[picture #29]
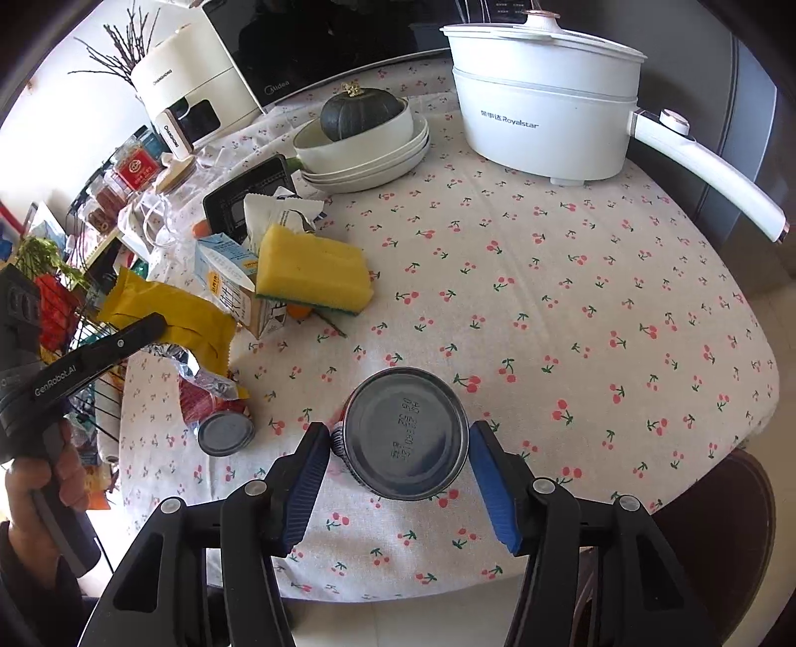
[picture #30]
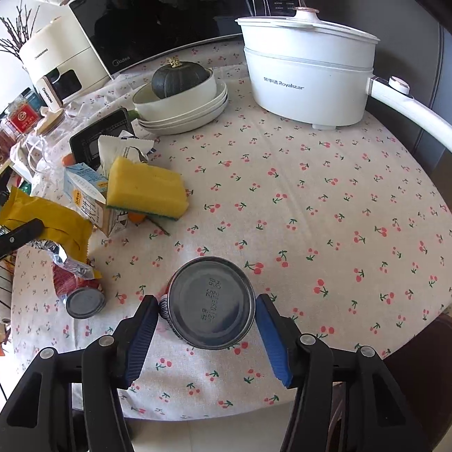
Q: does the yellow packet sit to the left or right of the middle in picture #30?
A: left
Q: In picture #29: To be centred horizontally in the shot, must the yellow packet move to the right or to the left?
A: right
